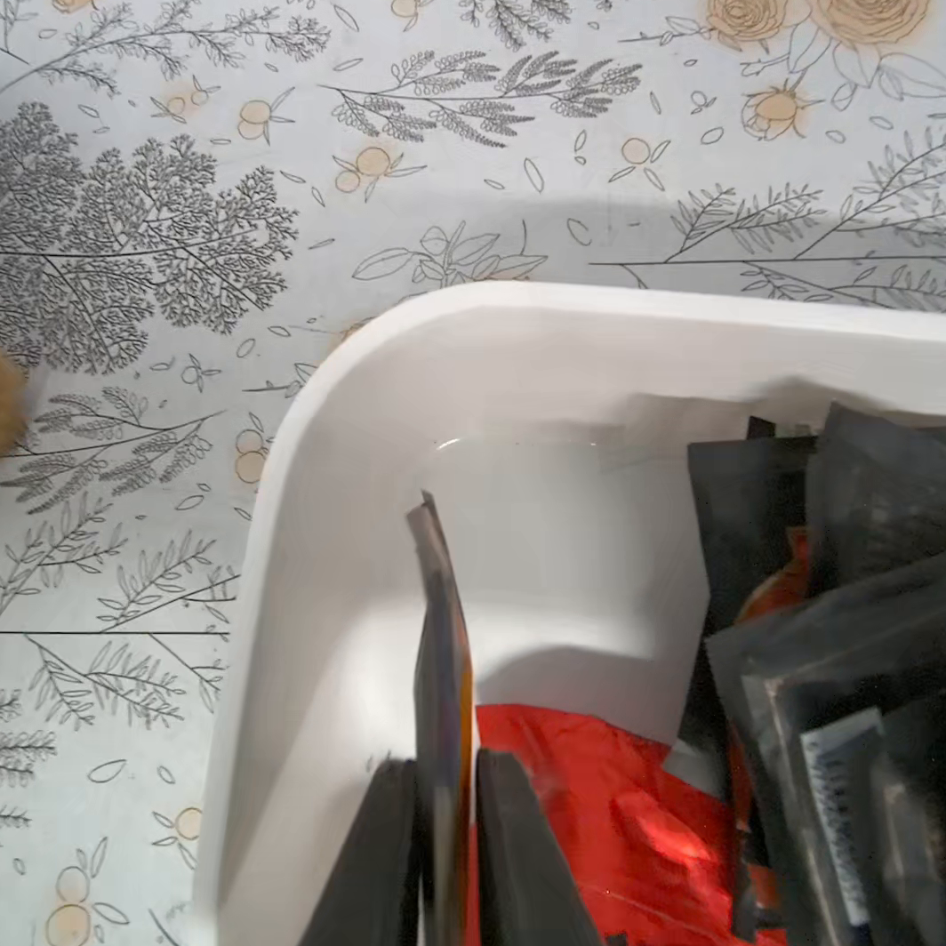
Which of the white plastic tub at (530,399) and the black barcode-labelled sachet at (827,743) is closer to the fingertips of the robot arm? Answer: The black barcode-labelled sachet is nearest.
